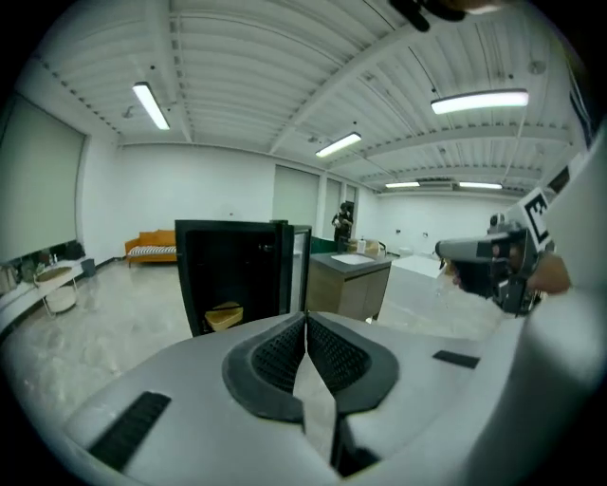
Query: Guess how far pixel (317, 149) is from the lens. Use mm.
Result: ~3284 mm
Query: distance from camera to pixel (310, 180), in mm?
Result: ~4281 mm
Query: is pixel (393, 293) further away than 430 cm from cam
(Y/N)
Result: N
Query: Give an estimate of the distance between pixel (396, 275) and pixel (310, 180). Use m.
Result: ~3.608 m
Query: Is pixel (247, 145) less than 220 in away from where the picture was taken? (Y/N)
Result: Y
